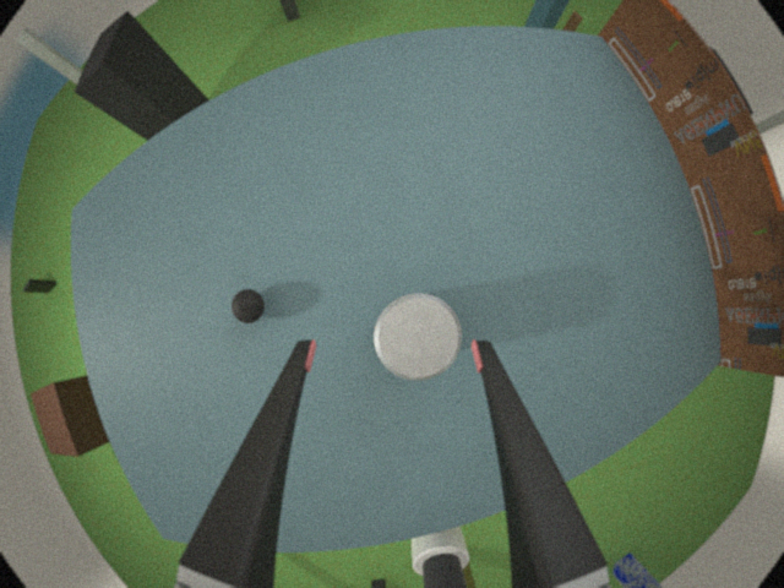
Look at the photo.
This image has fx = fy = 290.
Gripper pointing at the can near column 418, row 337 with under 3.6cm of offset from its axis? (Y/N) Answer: N
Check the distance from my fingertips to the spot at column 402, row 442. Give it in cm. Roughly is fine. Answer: approx. 28cm
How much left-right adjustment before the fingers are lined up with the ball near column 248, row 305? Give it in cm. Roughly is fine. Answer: left by 17cm
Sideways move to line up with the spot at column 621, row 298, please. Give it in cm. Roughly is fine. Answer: right by 34cm
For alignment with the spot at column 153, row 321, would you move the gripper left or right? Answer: left
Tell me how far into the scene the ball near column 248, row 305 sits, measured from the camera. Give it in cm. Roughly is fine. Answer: approx. 31cm
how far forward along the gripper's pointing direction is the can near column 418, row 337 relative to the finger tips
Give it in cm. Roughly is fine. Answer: approx. 8cm
